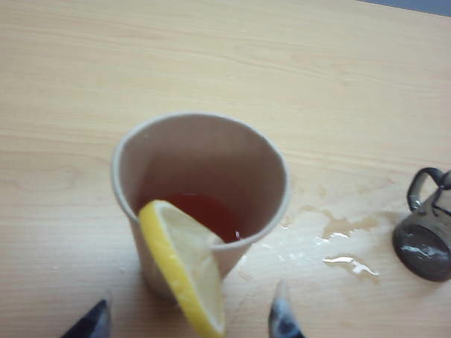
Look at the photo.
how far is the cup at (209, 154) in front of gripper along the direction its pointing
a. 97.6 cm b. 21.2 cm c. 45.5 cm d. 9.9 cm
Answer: d
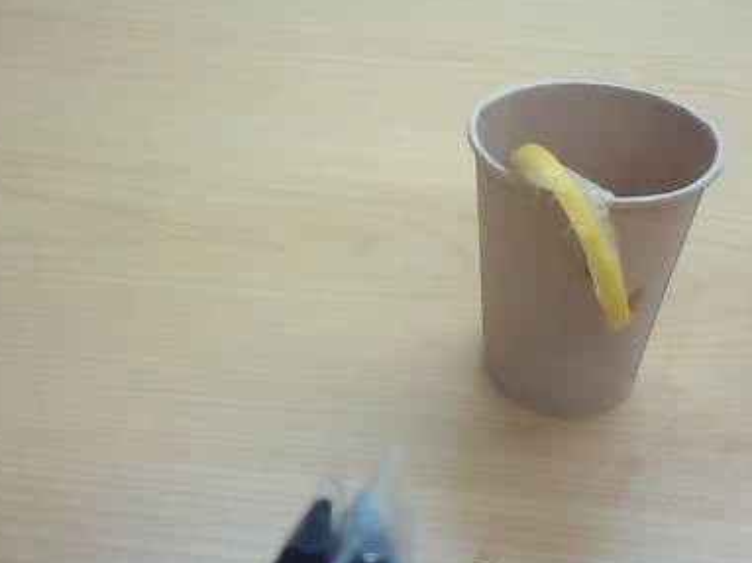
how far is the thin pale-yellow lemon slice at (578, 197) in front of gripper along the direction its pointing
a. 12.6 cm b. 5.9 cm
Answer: a
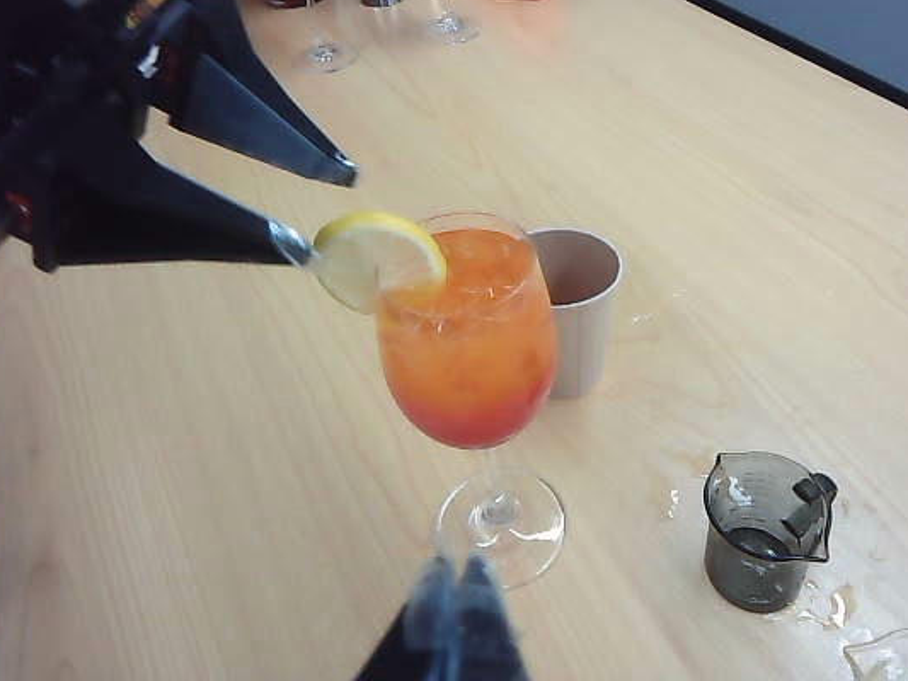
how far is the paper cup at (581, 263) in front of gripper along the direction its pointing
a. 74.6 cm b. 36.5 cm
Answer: b
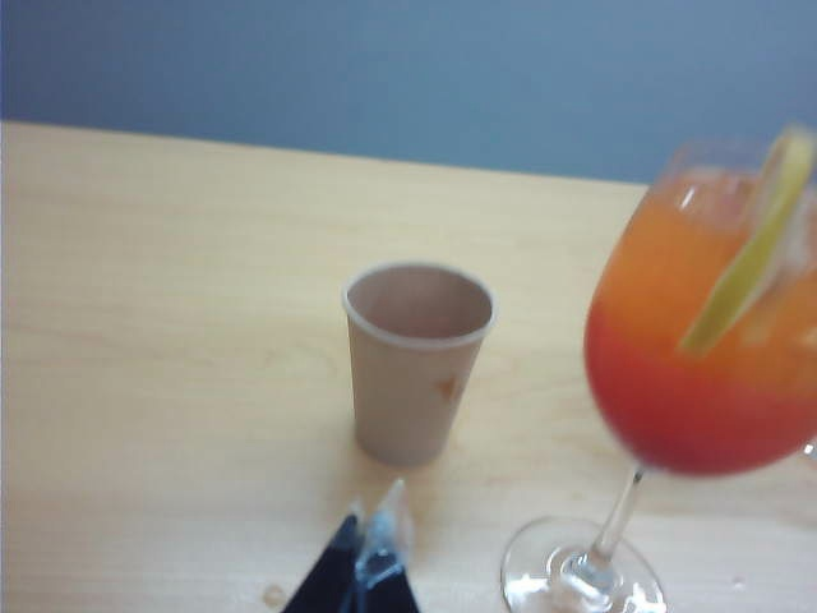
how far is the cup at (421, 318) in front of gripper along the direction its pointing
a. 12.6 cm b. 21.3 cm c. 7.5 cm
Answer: b
